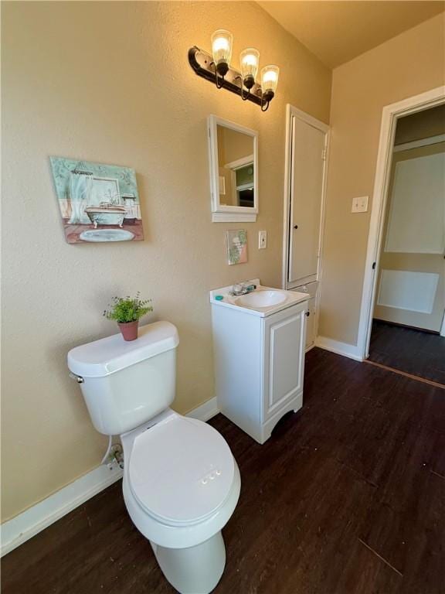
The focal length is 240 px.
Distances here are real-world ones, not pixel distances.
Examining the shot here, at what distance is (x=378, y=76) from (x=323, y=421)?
2.53m

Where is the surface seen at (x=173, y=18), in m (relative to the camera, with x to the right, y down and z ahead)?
(-0.23, -1.30, 1.09)

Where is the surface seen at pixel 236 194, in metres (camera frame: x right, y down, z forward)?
(0.09, -0.64, 1.48)

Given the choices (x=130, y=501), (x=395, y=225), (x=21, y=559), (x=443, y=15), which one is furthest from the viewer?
(x=395, y=225)

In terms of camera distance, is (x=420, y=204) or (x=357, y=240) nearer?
(x=357, y=240)

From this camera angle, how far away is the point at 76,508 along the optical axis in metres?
1.12

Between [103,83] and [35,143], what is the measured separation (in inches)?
15.1

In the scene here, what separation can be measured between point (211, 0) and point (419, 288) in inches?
121

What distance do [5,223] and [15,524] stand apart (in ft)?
4.02

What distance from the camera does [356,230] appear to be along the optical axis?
81.3 inches

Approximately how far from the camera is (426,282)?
2615 mm

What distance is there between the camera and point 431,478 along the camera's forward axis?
3.89ft

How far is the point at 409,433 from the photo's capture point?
1.44 metres

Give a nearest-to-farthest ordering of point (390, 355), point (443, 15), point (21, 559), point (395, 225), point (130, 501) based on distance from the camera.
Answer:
point (130, 501) → point (21, 559) → point (443, 15) → point (390, 355) → point (395, 225)

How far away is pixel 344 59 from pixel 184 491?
2.93 meters

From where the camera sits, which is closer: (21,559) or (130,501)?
(130,501)

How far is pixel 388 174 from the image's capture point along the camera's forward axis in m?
1.86

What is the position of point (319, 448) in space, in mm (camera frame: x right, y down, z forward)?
(564, 883, 1368)

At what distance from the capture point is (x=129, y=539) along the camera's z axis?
100 cm

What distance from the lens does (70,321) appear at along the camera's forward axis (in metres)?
1.00

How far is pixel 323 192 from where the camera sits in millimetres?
2152

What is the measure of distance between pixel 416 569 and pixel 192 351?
1.27 m
